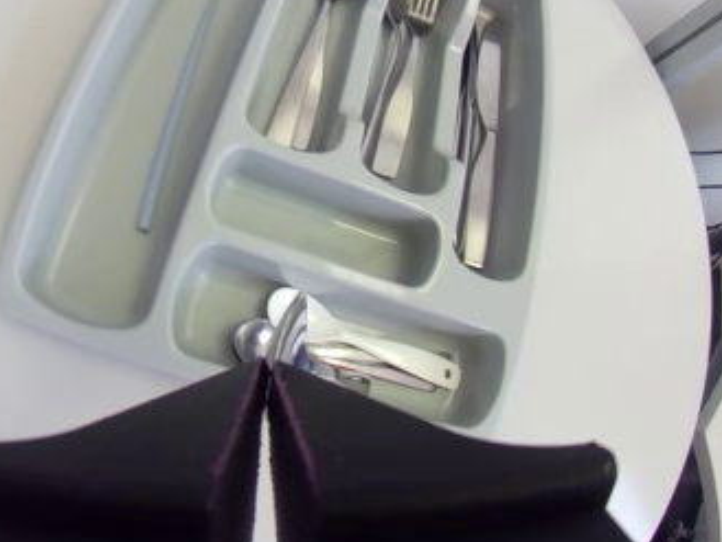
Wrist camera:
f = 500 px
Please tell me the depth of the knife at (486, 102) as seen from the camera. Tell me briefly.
Looking through the camera, the knife at (486, 102) is about 35.6 cm away.

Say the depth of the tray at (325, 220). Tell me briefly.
Measured from the camera, the tray at (325, 220) is 28.4 cm away.

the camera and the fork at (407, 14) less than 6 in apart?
No.

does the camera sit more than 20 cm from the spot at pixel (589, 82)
Yes.

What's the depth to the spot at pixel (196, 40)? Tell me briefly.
In camera coordinates, the spot at pixel (196, 40) has a depth of 28.4 cm.

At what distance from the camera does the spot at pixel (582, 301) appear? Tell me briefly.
The depth of the spot at pixel (582, 301) is 36.6 cm.

